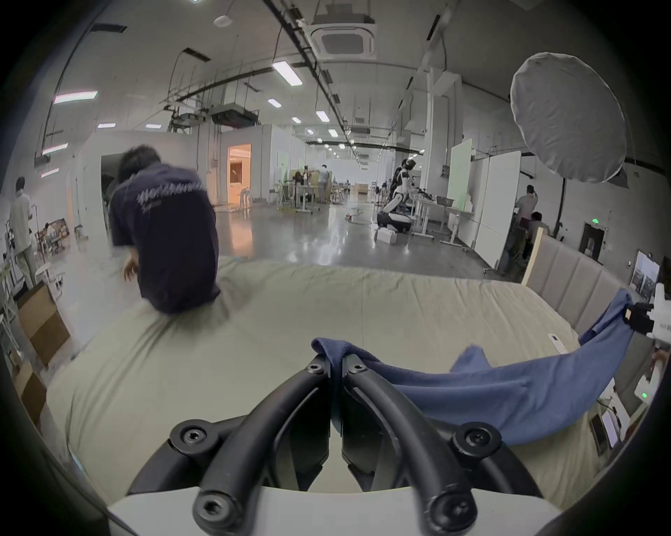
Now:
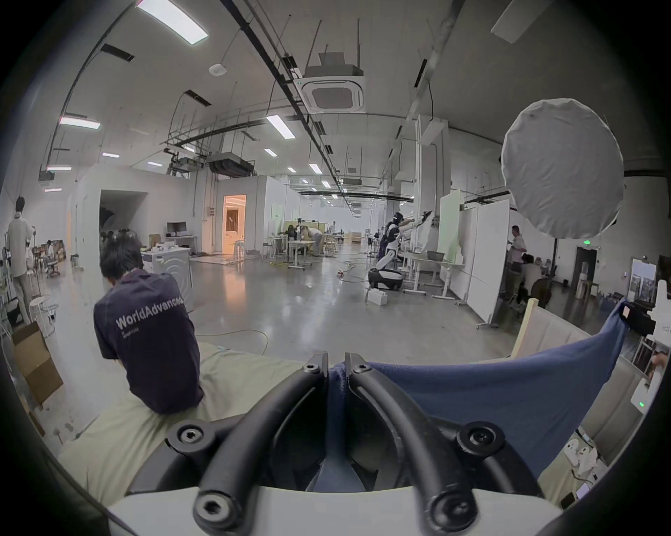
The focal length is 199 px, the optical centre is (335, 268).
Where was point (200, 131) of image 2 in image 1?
[200, 85]
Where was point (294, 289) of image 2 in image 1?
[301, 231]
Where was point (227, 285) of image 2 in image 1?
[233, 231]
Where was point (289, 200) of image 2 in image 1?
[295, 149]
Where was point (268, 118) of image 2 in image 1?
[275, 65]
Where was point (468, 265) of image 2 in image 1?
[477, 213]
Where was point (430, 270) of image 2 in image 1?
[438, 220]
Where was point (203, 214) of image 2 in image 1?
[207, 166]
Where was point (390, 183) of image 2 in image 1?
[400, 134]
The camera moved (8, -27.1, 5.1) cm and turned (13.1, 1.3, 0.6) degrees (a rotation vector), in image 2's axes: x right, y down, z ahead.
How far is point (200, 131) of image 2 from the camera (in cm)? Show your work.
In image 1: (200, 85)
Lens distortion: too large to triangulate
Depth ≈ 449.6 cm
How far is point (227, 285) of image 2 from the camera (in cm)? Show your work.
In image 1: (233, 231)
Lens distortion: too large to triangulate
Depth ≈ 361.5 cm
